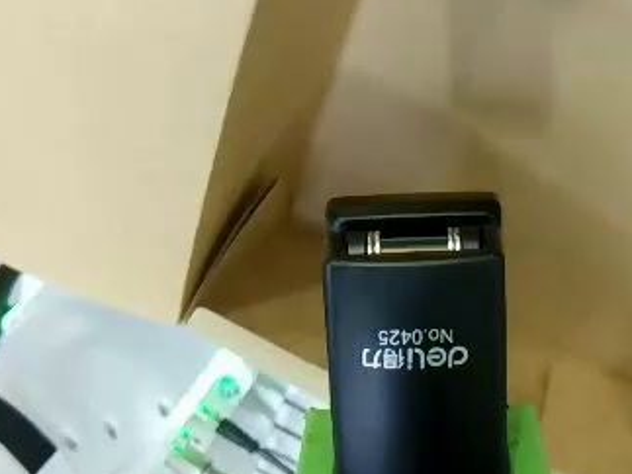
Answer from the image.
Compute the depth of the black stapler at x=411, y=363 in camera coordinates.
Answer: 11.4 centimetres.
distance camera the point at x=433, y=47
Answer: 24.0 centimetres.
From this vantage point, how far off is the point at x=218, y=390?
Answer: 49.3 centimetres.
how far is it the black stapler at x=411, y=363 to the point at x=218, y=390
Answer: 39.8 centimetres.
